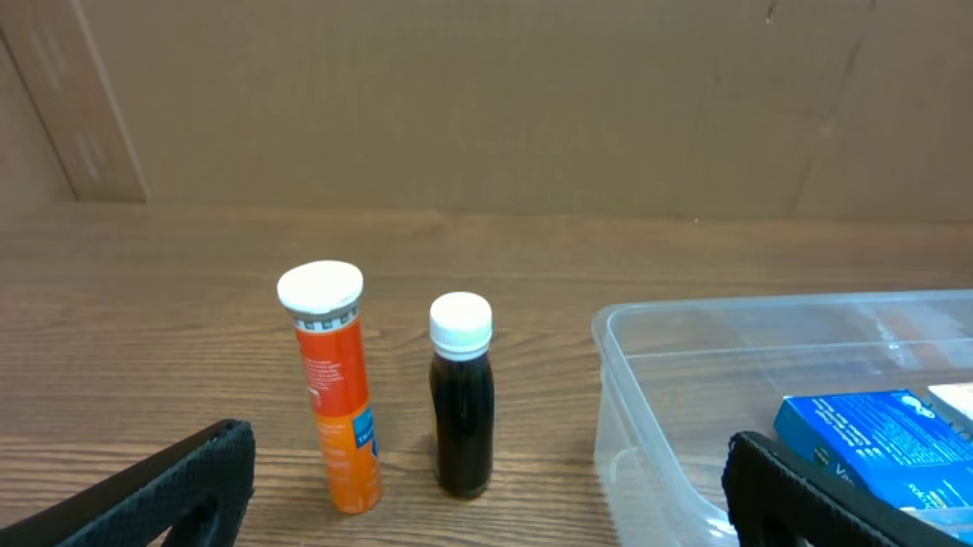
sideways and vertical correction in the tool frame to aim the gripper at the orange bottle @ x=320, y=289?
left by 6.8 cm / down by 2.1 cm
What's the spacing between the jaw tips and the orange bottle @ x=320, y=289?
12.7 cm
